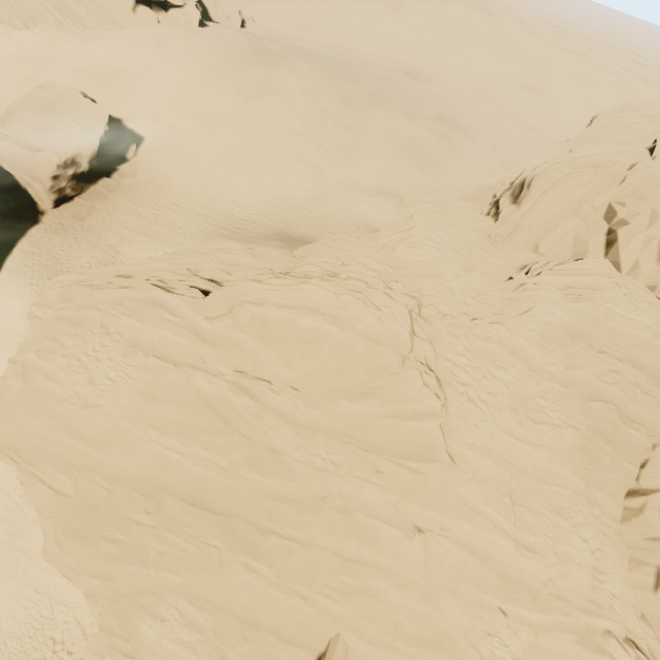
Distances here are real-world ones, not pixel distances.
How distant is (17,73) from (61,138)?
1537 centimetres

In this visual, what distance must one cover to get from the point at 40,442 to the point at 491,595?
16598 mm

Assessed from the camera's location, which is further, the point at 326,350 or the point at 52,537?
the point at 52,537

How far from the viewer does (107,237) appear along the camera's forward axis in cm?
2795

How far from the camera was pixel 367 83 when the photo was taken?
5419cm

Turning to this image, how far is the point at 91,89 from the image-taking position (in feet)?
111

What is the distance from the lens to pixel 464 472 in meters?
10.9

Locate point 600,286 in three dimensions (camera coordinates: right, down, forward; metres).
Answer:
(13.70, -2.22, 16.70)

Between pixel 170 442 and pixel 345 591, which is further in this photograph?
pixel 170 442

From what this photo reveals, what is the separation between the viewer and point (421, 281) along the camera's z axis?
16.6m

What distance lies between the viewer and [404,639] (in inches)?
389

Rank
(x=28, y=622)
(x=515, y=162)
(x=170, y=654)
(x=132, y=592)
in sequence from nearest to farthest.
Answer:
(x=170, y=654), (x=132, y=592), (x=28, y=622), (x=515, y=162)

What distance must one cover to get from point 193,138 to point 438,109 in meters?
48.7

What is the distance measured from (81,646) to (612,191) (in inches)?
1449

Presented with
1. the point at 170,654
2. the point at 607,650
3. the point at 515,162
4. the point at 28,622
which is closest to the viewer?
the point at 607,650

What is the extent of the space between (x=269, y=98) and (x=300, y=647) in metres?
48.4

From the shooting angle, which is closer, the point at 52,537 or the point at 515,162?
the point at 52,537

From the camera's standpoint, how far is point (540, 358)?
1475 centimetres

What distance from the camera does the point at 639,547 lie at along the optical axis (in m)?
12.4

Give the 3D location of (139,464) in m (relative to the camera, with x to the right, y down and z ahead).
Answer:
(-7.27, 5.15, 12.62)

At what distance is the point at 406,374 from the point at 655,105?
53.0 meters

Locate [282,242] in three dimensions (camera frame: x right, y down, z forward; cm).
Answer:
(-426, -775, 2934)

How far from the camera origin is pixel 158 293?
14.6 metres
